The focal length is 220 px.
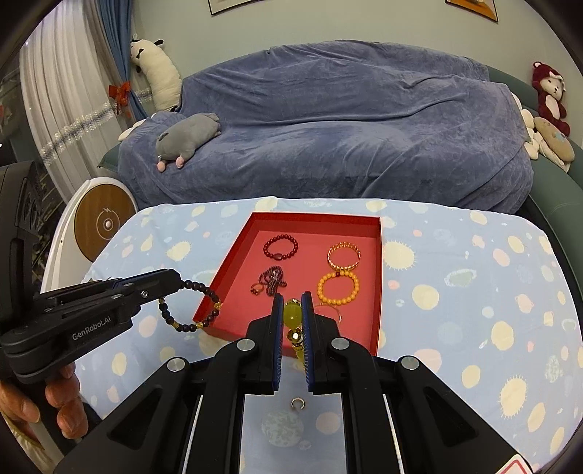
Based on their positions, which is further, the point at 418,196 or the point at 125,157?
the point at 125,157

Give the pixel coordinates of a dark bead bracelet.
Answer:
(189, 306)

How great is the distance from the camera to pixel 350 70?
94.1 cm

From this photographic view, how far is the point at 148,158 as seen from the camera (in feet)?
3.347

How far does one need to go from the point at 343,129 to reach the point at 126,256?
97.6 cm

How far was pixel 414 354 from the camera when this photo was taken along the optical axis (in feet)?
0.798

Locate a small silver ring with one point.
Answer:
(297, 403)

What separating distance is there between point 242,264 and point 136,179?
3.712 ft

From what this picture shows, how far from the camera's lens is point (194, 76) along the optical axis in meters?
1.196

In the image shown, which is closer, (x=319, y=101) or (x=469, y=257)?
(x=469, y=257)

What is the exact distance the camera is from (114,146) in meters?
1.090

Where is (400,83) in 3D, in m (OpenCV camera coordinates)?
(0.583, -0.878, 0.891)

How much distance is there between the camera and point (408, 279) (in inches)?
12.91

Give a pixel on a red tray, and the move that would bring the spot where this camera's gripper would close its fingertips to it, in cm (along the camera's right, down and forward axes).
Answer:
(378, 277), offset (12.1, 0.9, 17.5)

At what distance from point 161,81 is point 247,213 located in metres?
1.705

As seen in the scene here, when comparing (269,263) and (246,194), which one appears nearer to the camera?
(269,263)

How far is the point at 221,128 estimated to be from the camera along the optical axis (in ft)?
4.117

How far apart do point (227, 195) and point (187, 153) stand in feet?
1.088

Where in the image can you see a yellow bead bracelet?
(292, 314)

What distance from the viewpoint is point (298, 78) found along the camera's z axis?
1.013 meters

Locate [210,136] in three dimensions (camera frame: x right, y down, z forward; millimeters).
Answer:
(-479, -627, 1139)
